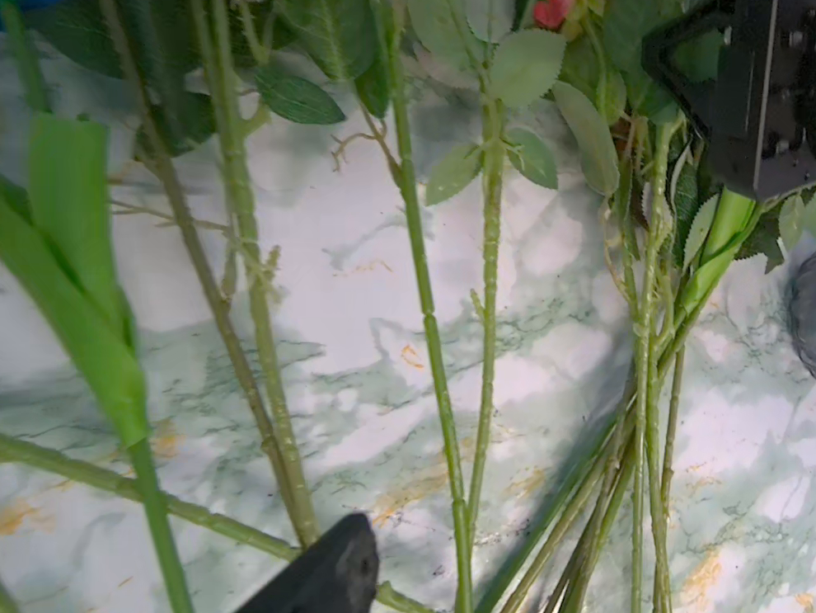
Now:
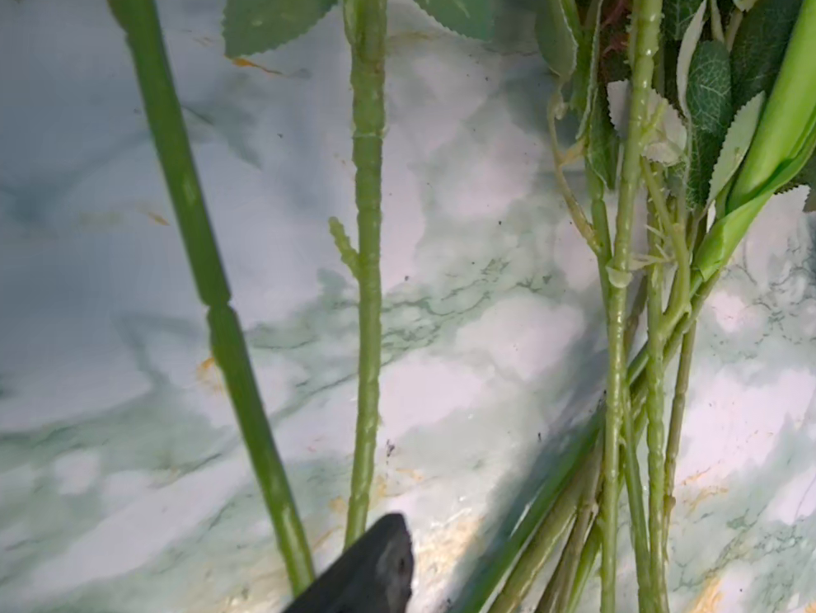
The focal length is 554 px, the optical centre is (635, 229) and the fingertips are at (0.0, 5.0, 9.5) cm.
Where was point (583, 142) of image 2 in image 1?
[621, 231]
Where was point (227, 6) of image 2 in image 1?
[429, 180]
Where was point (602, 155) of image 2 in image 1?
[629, 237]
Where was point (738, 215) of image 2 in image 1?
[706, 269]
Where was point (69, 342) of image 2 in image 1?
[348, 330]
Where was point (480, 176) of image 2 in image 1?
[547, 247]
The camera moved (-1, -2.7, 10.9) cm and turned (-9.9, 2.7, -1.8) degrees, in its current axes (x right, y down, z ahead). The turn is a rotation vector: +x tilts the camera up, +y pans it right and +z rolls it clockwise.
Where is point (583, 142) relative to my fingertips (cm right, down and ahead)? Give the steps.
Same point in image 1: (621, 231)
Lens distortion: small, but non-square pixels can throw off triangulation
Depth ≈ 16.2 cm
Right of the camera = (x − centre x) × depth ÷ focal length = (583 − 635) × 16.2 ÷ 554 = -1.5 cm
Down from the camera = (y − centre y) × depth ÷ focal length = (142 − 229) × 16.2 ÷ 554 = -2.5 cm
From the fingertips = (right, down, depth) − fingertips = (-1.5, -2.5, 16.2) − (0.0, 5.0, 9.5) = (-1.5, -7.5, 6.7) cm
Would closing now pinch that exact spot? no
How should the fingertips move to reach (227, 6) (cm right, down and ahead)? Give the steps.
Same point in image 1: (429, 180)
Lens distortion: small
Without the rotation = (429, 180) rotated by (9.9, -2.7, 1.8) degrees = (395, 72)
Shift in x = 395 − 227 = 168 px
Pixels from centre = 395 − 635 = -240 px
Depth = (focal length × move right − pixels from centre × move ahead) ÷ shift = (554 × (-1) − (-240) × 10.9) ÷ 168 = (-554 − (-2616)) ÷ 168 = 2062 ÷ 168 = 12.3 cm
Right of the camera ≈ -9.1 cm
Down from the camera ≈ -4.6 cm
From the fingertips = (right, down, depth) − fingertips = (-9.1, -4.6, 12.3) − (0.0, 5.0, 9.5) = (-9.1, -9.6, 2.8) cm
Would closing now pinch that exact spot? no
